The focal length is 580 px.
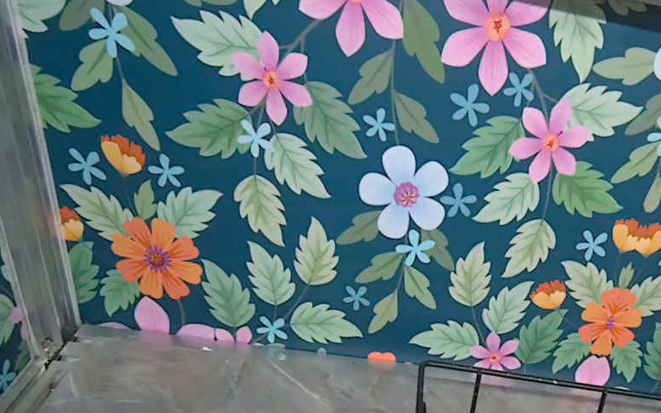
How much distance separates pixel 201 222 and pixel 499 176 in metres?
0.302

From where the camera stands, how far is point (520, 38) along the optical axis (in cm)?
51.4

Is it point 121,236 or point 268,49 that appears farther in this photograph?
point 121,236

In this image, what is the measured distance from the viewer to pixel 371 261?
0.616m

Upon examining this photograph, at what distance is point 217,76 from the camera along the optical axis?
0.574m

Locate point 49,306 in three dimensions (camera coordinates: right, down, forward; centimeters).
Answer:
(-28.0, 10.4, 67.1)

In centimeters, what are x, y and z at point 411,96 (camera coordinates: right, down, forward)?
(7.8, -9.2, 54.9)

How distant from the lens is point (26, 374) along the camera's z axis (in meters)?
0.651

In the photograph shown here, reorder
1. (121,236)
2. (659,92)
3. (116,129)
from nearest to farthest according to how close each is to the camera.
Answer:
(659,92) → (116,129) → (121,236)

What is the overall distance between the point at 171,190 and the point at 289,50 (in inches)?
7.03

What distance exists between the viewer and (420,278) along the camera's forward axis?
2.014ft

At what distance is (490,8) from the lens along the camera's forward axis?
0.510 m

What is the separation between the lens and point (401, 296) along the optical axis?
24.66 inches

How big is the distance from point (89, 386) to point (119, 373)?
0.027m

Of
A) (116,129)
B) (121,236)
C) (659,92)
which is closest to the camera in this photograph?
(659,92)

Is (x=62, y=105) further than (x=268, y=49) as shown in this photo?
Yes

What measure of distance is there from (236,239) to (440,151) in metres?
0.226

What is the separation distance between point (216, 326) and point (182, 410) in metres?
0.128

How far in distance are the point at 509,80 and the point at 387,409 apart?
0.320m

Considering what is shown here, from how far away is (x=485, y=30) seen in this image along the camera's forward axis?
0.517 metres

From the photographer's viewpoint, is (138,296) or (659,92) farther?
(138,296)

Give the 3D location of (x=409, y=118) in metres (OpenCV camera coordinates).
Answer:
(0.077, -0.074, 0.556)

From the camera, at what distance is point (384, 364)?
2.118ft
